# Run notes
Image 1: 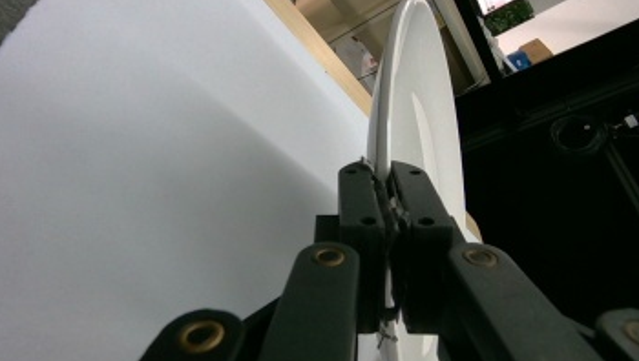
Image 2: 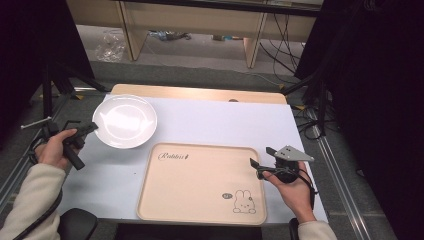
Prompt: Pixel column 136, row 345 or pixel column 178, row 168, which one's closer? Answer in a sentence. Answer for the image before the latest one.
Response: Of pixel column 178, row 168 and pixel column 136, row 345, the lower depth value goes to pixel column 136, row 345.

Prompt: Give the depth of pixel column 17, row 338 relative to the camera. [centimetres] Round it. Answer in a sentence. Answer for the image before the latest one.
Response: The camera is separated from pixel column 17, row 338 by 12 centimetres.

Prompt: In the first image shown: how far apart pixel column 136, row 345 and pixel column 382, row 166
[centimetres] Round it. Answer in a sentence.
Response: As the crow flies, pixel column 136, row 345 to pixel column 382, row 166 is 11 centimetres.

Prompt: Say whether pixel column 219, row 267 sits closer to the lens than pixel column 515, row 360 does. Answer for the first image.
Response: No.

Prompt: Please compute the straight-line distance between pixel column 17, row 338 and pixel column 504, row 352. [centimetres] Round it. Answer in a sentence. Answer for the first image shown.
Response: The distance of pixel column 17, row 338 from pixel column 504, row 352 is about 13 centimetres.

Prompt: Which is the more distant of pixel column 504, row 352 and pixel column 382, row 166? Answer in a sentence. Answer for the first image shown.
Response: Comparing pixel column 382, row 166 and pixel column 504, row 352, the more distant object is pixel column 382, row 166.

